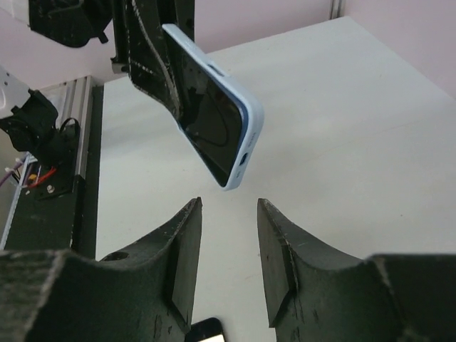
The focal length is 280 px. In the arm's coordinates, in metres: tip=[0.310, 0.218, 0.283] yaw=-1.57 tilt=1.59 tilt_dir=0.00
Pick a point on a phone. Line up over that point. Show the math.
Phone: at (222, 119)
Where the gripper would land: (254, 319)
Error right in the image ≈ -0.005 m
Error up in the image ≈ 0.068 m
Image right, in the arm's axes = (cos(yaw), sin(yaw)) = (cos(-1.57), sin(-1.57)) = (0.001, -1.000)
Image up, in the arm's axes = (-sin(yaw), cos(yaw)) = (1.000, 0.001)
Move = error right × image right + error up × image up = -0.005 × (0.001, -1.000) + 0.068 × (1.000, 0.001) = (0.068, 0.005) m
Goal = tip + move = (0.310, 0.218) + (0.068, 0.005) = (0.378, 0.223) m
Distance to move = √(0.068² + 0.005²) = 0.068 m
Lined up already (within 0.02 m)? 0.068 ≥ 0.02, so no
